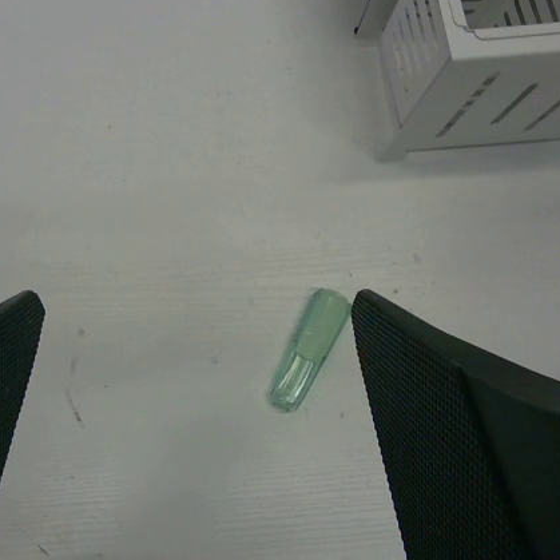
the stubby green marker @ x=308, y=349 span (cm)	8.6
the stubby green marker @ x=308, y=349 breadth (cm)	2.6
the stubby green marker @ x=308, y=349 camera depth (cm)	34.2
